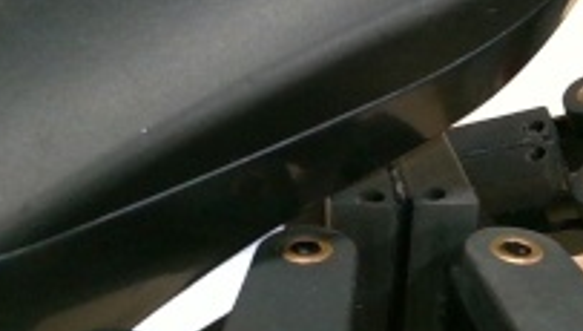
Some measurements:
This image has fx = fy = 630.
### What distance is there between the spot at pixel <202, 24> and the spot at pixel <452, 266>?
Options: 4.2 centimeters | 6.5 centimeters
4.2 centimeters

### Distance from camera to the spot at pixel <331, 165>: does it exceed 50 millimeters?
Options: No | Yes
Yes

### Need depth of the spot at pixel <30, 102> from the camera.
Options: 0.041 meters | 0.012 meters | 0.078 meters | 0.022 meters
0.078 meters

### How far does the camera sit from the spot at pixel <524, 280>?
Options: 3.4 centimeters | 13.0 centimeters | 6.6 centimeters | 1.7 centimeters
6.6 centimeters

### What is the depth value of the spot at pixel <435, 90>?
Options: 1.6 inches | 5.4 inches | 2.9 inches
2.9 inches

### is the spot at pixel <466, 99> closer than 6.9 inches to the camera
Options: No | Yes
Yes

